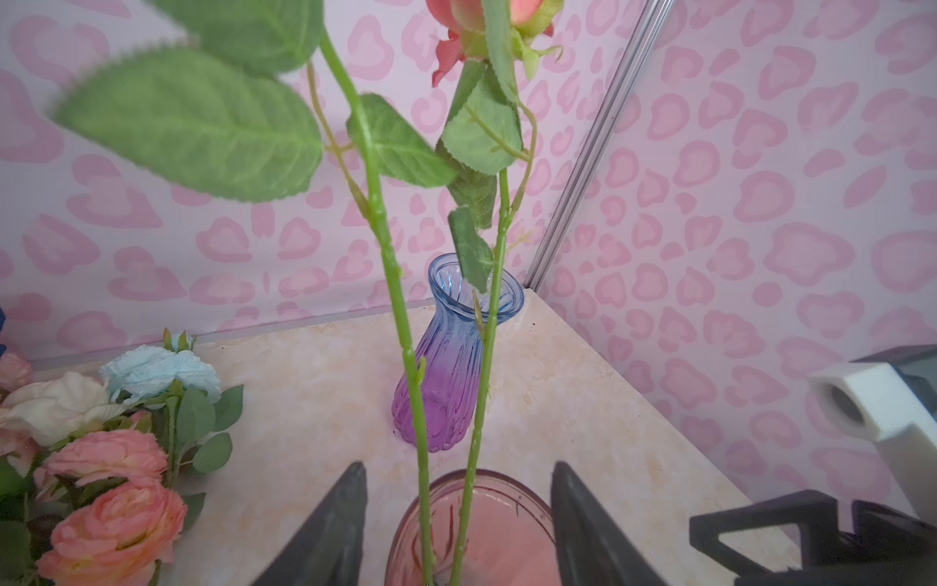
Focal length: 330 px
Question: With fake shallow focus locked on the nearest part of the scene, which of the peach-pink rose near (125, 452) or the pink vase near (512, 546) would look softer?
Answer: the peach-pink rose

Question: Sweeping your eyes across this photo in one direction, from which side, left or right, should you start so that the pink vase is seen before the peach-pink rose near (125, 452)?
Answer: right

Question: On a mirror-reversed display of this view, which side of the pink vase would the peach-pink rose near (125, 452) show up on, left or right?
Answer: right

